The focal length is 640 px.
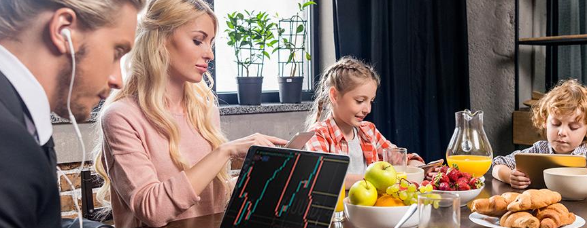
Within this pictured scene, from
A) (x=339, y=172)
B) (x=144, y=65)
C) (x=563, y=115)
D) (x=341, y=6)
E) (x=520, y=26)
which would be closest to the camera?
(x=339, y=172)

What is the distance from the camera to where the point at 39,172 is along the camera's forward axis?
71 cm

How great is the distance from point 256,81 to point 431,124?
1006mm

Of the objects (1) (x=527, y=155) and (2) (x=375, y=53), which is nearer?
(1) (x=527, y=155)

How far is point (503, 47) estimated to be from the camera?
12.2 ft

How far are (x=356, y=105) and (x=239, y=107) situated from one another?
63cm

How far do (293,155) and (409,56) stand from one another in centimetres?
218

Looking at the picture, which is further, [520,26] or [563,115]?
[520,26]

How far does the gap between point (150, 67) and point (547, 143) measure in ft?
4.84

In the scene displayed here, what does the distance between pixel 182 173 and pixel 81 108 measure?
0.68 meters

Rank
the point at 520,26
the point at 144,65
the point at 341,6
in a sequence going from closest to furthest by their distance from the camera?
the point at 144,65 → the point at 341,6 → the point at 520,26

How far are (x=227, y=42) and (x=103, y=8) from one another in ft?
6.59

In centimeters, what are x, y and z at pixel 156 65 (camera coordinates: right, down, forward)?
(-37, -13, 177)

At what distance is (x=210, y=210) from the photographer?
6.01 feet

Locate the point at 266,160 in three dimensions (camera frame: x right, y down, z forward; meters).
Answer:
(-0.05, 0.09, 1.21)

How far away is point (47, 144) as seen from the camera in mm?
861

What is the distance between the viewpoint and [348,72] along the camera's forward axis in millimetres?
2411

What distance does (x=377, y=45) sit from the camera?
3.04m

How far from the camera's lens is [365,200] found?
1.23m

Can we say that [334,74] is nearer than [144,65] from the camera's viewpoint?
No

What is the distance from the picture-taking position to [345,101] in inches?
92.9

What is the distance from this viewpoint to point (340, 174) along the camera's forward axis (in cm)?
106

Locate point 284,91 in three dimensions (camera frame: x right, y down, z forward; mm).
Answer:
(-41, -107, 3024)
